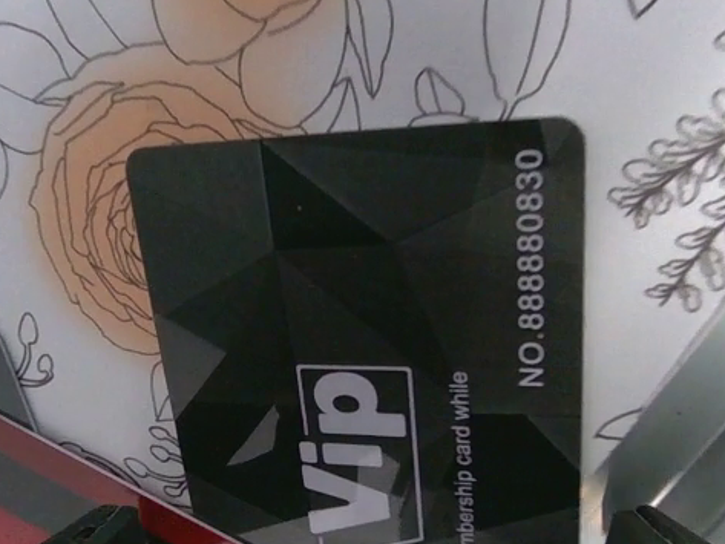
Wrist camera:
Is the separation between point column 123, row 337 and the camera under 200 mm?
Yes

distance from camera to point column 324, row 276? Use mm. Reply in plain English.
Point column 324, row 276 appears at a camera distance of 80 mm.

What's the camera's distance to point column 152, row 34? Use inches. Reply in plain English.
From the viewpoint of this photo, point column 152, row 34 is 3.0 in away.

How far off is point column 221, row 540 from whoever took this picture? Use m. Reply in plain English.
The z-distance from the camera to point column 221, row 540 is 0.095 m.

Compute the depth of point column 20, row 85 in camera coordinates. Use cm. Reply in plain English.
Looking through the camera, point column 20, row 85 is about 8.3 cm away.

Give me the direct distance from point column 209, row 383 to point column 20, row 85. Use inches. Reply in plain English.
The 3D distance between point column 209, row 383 and point column 20, row 85 comes to 1.7 in.

